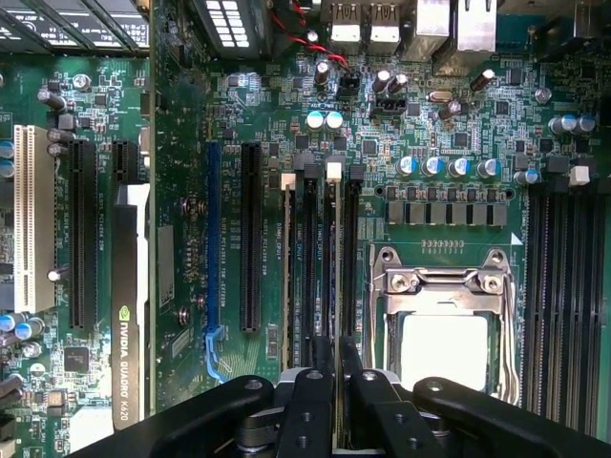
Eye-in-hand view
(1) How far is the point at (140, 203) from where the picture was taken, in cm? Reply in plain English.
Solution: Around 11.7 cm.
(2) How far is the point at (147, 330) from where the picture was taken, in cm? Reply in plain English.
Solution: Around 11.8 cm.
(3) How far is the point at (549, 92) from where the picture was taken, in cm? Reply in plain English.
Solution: Around 18.7 cm.
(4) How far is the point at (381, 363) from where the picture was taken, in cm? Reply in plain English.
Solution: Around 18.6 cm.
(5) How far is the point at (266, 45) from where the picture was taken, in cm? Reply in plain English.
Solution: Around 17.0 cm.
